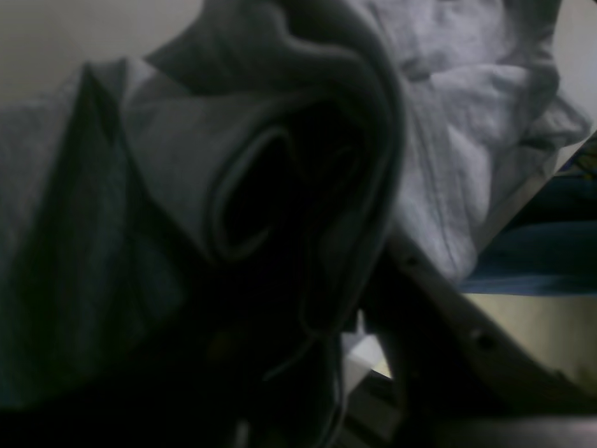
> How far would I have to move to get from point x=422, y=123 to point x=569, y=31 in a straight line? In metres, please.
0.263 metres
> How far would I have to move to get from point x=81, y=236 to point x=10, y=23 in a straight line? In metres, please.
0.077 metres
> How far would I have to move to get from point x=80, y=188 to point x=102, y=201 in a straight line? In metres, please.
0.007 metres
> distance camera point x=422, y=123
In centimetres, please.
18.4 centimetres
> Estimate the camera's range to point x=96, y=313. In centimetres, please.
12.0 centimetres
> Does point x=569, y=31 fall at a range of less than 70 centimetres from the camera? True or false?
true
